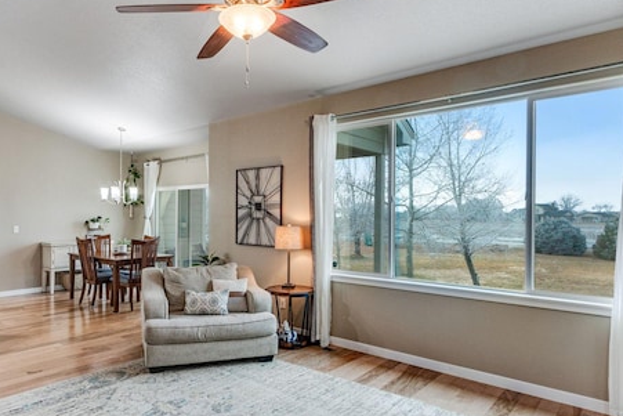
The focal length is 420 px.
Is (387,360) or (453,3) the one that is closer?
(453,3)

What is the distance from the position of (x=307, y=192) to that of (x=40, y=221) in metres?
5.19

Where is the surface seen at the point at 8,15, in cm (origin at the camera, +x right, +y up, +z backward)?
(-286, 182, -369)

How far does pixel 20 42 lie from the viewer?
4164mm

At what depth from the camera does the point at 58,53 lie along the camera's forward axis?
4292 millimetres

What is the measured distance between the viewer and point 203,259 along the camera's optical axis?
571 centimetres

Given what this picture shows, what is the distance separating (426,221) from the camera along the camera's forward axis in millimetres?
4241

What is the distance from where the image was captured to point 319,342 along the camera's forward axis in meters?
4.61

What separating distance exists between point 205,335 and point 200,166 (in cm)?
399

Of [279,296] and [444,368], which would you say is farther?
[279,296]

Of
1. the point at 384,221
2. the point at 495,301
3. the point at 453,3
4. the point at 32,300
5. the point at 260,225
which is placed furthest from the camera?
the point at 32,300

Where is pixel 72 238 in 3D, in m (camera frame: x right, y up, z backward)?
(-4.43, -0.56, -7.36)

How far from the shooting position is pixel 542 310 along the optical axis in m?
3.52

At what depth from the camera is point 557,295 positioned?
354 cm

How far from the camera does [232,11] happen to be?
2100mm

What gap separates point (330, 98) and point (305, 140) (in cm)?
53

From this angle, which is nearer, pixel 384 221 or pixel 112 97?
pixel 384 221

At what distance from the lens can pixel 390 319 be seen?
4285mm

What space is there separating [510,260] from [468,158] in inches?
37.9

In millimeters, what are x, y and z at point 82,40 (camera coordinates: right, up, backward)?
(-2293, 1670, -3983)

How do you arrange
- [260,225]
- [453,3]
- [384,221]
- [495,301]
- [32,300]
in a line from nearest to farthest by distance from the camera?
1. [453,3]
2. [495,301]
3. [384,221]
4. [260,225]
5. [32,300]

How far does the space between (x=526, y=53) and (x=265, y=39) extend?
2.15 metres

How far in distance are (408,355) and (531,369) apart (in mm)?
1024
